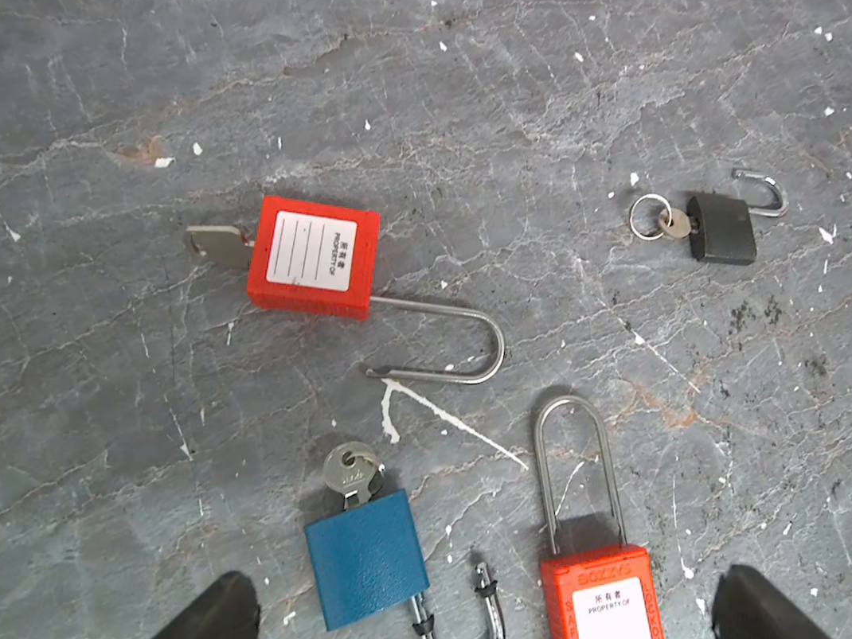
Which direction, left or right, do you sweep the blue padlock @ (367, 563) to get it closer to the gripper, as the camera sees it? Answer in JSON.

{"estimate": "right"}

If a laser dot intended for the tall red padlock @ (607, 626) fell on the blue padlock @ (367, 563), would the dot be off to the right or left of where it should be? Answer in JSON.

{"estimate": "left"}

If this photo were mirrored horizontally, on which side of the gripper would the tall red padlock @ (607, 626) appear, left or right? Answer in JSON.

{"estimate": "left"}

